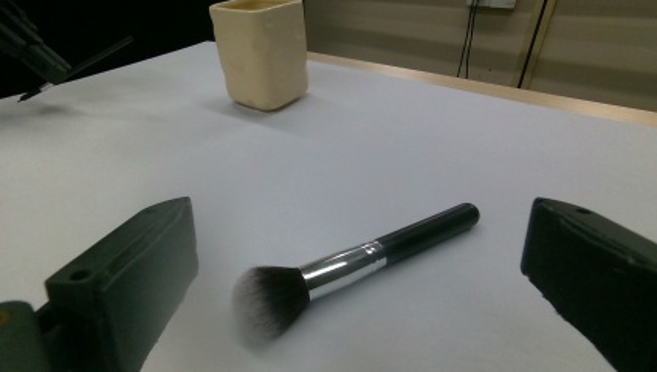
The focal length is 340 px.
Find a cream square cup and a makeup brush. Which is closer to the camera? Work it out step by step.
Cream square cup: at (259, 25), depth ≈ 33.0 cm
Makeup brush: at (275, 290), depth ≈ 16.8 cm
Compare the depths: 16.8 < 33.0
Closer to the camera: makeup brush
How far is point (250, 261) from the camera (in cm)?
21.4
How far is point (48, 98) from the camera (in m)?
0.458
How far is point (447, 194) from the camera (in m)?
0.258
